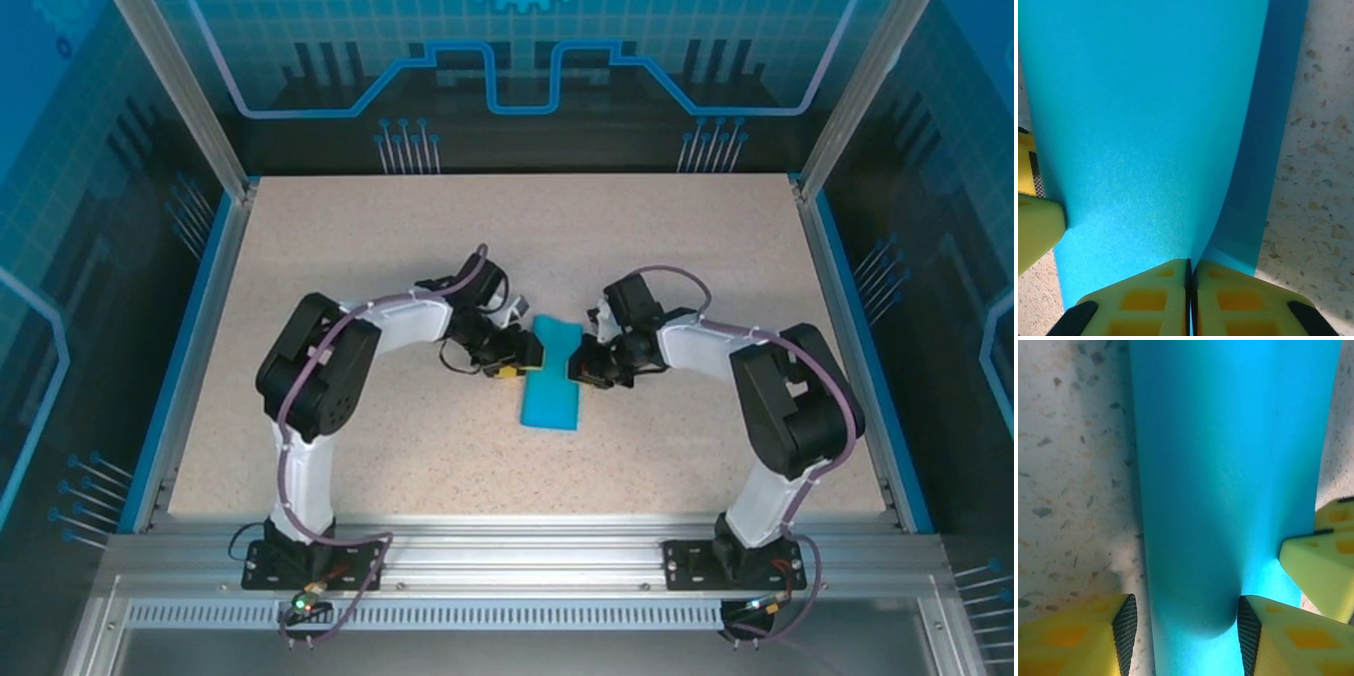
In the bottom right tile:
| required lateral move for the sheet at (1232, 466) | right |
